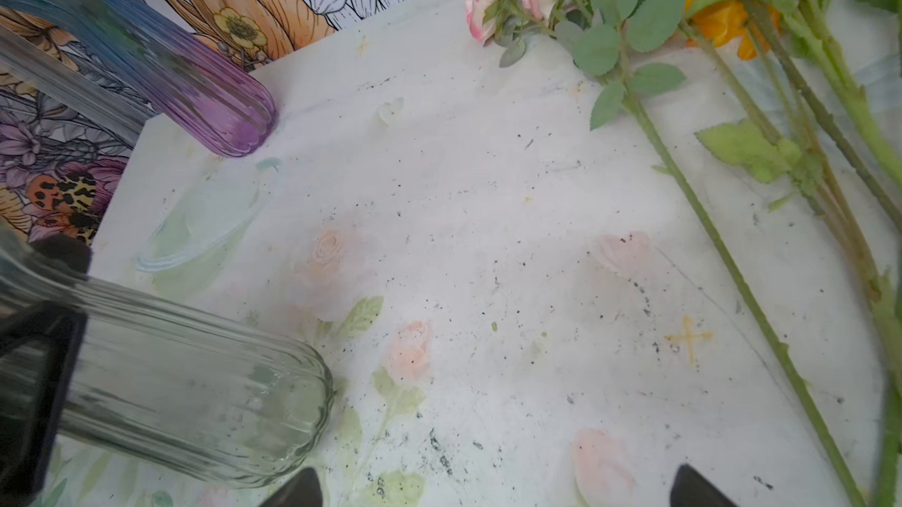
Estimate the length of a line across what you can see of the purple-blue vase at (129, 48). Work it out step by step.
Actual span ≈ 7.5 cm
Endpoints: (114, 71), (155, 11)
Span in pixels = sqrt((155 - 114)^2 + (71 - 11)^2) = 73 px
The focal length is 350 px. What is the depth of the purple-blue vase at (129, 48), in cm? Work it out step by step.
Distance from the camera = focal length * actual span / span in pixels = 350 * 7.5 / 73 = 36.0 cm
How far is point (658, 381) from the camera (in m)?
0.211
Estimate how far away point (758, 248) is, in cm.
21.3
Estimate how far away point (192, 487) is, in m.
0.327
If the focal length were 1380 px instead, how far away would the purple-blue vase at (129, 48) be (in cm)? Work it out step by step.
Distance from the camera = focal length * actual span / span in pixels = 1380 * 7.5 / 73 = 141.8 cm
